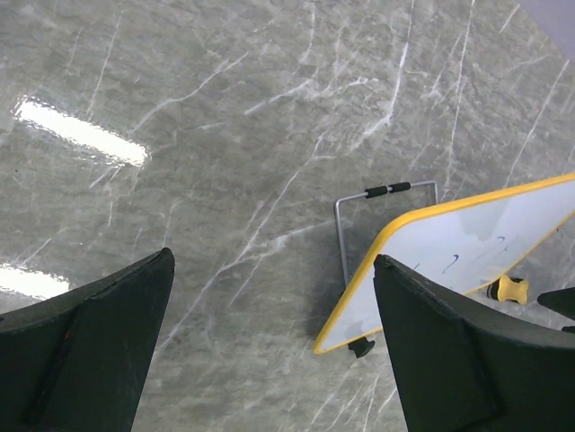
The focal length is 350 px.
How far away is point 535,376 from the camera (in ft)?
0.17

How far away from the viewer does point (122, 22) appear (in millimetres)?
283

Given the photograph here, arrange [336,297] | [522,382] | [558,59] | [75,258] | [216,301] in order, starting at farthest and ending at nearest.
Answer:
1. [558,59]
2. [336,297]
3. [216,301]
4. [75,258]
5. [522,382]

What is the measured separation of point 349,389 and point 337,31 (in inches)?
15.86

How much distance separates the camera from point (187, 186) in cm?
31.5

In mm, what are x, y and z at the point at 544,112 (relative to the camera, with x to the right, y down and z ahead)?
(408, -166, 548)

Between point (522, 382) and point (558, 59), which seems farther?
point (558, 59)

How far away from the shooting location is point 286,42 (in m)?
0.35

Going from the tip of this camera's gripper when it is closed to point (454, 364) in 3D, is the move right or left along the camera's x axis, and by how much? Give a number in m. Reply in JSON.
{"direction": "right", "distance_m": 0.044}

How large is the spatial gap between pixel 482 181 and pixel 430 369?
47.6cm

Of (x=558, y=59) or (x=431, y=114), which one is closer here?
(x=431, y=114)

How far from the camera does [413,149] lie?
43.1 centimetres

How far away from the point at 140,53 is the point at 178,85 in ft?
0.12

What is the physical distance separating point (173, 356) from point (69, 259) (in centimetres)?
12.5

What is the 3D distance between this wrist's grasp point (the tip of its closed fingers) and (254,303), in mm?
216

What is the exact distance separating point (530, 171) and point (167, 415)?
1.951 ft

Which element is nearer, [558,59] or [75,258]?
[75,258]

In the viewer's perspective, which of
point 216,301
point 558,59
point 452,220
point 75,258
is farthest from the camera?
point 558,59

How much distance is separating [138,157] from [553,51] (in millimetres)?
634

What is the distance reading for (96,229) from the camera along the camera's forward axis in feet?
0.94

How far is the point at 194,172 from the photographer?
0.32 m

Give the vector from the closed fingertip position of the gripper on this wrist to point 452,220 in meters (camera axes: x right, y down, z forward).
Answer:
(0.124, -0.016, 0.100)

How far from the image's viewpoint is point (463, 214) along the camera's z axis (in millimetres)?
250

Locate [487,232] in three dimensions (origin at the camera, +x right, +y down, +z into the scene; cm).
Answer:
(17.6, 1.3, 30.5)

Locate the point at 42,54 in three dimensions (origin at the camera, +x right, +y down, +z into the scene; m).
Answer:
(-0.183, -0.123, 0.261)

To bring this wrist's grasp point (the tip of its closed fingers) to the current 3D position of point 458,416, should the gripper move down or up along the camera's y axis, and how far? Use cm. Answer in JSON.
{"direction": "down", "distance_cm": 2.6}

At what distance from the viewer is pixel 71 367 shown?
0.08 meters
